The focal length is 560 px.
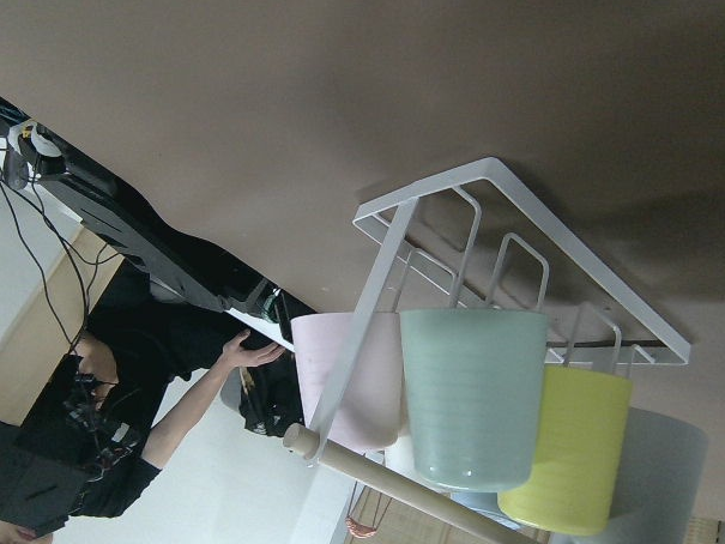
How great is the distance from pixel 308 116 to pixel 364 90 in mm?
53

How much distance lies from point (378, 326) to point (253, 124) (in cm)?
15.4

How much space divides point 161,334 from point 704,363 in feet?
4.878

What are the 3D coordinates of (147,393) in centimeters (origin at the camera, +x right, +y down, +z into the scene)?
(-62.4, 35.4, 161.8)

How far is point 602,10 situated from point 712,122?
69mm

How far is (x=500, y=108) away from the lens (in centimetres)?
26.5

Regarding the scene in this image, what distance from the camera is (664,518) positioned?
30.9cm

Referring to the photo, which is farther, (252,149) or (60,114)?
(60,114)

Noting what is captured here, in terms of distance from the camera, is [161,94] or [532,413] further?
[161,94]

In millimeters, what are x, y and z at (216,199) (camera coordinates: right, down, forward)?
(-129, -64, 494)

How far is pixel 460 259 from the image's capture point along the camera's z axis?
413mm

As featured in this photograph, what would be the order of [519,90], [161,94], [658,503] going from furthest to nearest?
[161,94] → [658,503] → [519,90]

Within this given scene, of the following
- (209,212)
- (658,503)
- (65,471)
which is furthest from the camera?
(65,471)

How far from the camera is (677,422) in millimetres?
317

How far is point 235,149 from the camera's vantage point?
1.317 feet

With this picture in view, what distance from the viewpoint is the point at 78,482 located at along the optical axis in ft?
3.477

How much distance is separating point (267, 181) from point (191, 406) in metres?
1.386

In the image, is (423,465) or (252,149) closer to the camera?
(423,465)

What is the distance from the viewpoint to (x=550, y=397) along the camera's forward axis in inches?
11.21

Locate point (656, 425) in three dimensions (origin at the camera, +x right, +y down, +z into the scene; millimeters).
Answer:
(168, 88, 316)

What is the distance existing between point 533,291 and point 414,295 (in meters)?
0.125

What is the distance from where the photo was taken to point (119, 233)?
0.620 m

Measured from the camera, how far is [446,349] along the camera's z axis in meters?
0.256
